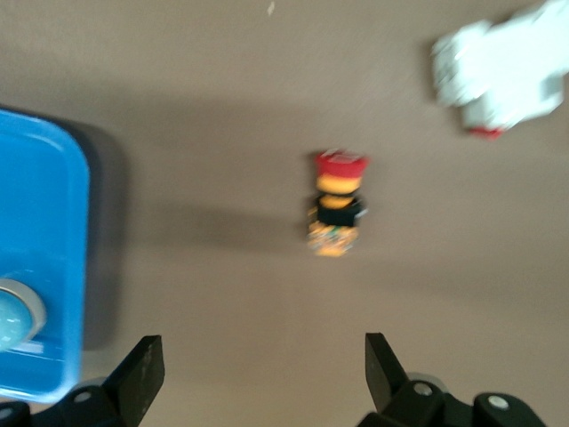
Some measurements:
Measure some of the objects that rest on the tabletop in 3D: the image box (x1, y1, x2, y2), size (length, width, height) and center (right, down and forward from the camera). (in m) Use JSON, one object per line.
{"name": "small toy figure", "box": [308, 149, 369, 256], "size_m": [0.079, 0.039, 0.031], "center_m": [0.041, -0.009, 0.271]}

